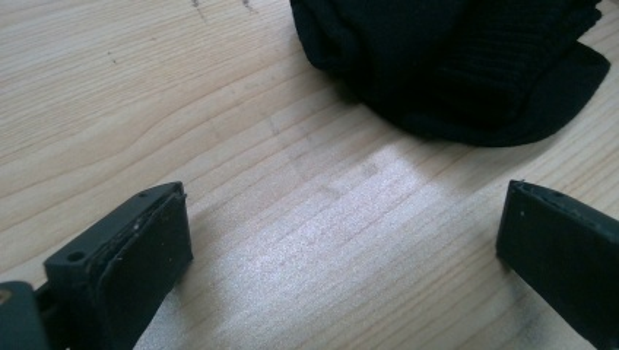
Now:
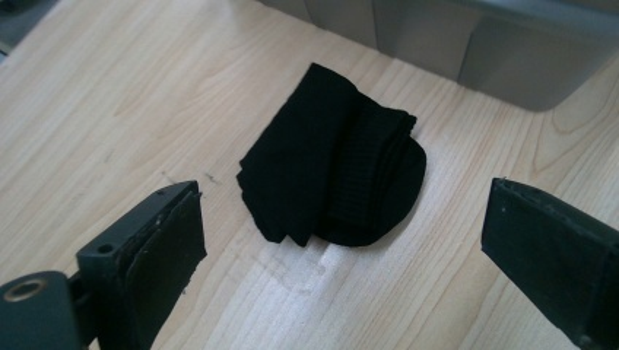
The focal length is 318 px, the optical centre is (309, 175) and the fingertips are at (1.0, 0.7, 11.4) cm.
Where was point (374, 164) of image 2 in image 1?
[545, 20]
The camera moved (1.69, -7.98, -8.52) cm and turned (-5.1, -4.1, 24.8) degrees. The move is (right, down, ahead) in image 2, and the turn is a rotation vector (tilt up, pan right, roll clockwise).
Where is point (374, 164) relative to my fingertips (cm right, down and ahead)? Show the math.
Match in image 1: (545, 20)
Lens distortion: small
Corrected for the turn = (545, 20) rotated by (5.1, 4.1, -24.8) degrees = (493, -128)
Parallax in y = -128 - 164 = -292 px
Pixels from centre = -128 - 175 = -303 px
Depth = (focal length * move down - pixels from centre * move ahead) / parallax = (318 * (-7.98) - (-303) * (-8.52)) / (-292) = (-2537.64 - 2581.56) / (-292) = -5119.2 / (-292) = 17.5 cm
Right of the camera = (x - centre x) * depth / focal length = (374 - 309) * 17.5 / 318 = 3.6 cm
Down from the camera = (y - centre y) * depth / focal length = (164 - 175) * 17.5 / 318 = -0.6 cm
From the fingertips = (right, down, depth) - fingertips = (3.6, -0.6, 17.5) - (1.0, 0.7, 11.4) = (2.6, -1.3, 6.1) cm
If I closed now, would that point be between the fingertips? no
